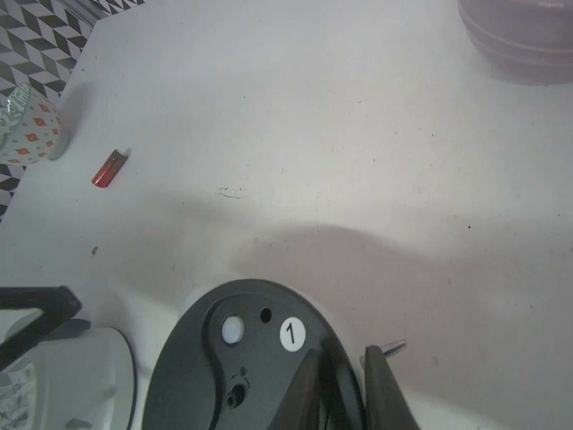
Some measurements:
What distance is the spot at pixel (520, 258) from the camera at (centimeters)? Leave out the unit. Answer: 10.7
checking depth order, the spot at pixel (279, 150) or the spot at pixel (118, 239) nearer the camera? Answer: spot at pixel (279, 150)
how far away is the spot at pixel (224, 60) from the camera in this shot
Give it in centimeters. Leave out the unit. Answer: 30.6
